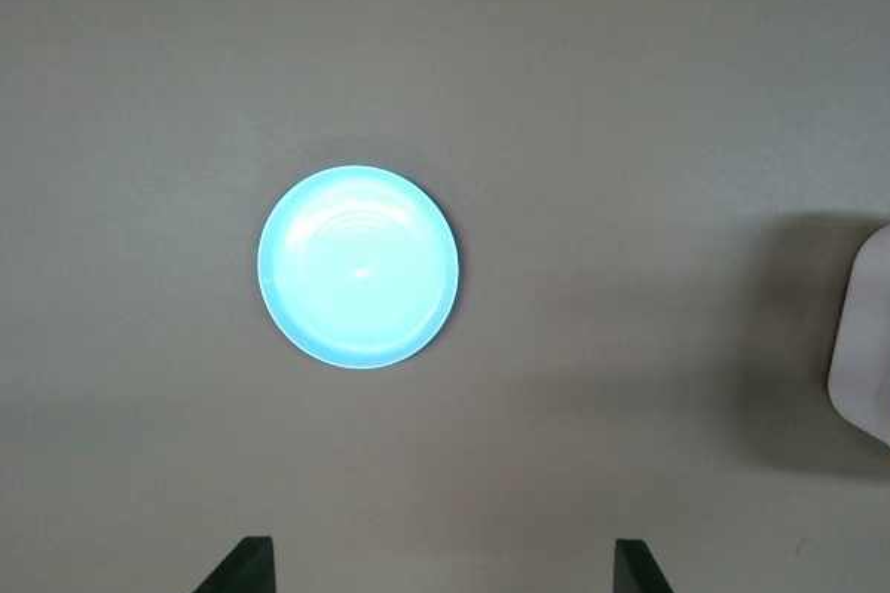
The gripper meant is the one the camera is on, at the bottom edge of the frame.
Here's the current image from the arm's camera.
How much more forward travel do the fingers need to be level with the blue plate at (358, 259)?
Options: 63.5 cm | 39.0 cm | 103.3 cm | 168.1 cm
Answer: 39.0 cm
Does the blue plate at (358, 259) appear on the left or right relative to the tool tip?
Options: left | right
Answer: left
